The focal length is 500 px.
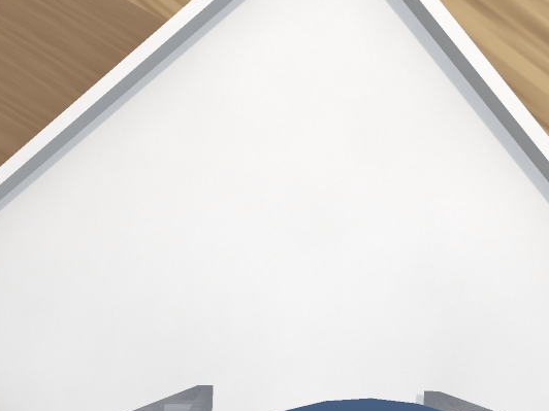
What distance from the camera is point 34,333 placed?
14.0 centimetres

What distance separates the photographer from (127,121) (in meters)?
0.136

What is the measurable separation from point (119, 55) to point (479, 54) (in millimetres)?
93

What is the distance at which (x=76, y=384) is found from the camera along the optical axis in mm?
140

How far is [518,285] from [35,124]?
0.454ft

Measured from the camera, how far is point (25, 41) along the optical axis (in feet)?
0.456

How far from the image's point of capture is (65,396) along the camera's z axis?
0.141 m

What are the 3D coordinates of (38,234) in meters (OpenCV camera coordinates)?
(-0.066, 0.008, 0.139)

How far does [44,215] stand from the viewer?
138 mm

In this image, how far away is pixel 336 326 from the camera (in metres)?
0.135

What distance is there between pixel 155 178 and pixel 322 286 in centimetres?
5.4

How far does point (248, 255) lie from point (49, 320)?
0.195ft

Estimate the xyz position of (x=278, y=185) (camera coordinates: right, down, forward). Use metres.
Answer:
(0.001, -0.005, 0.134)

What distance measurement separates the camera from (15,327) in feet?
0.461
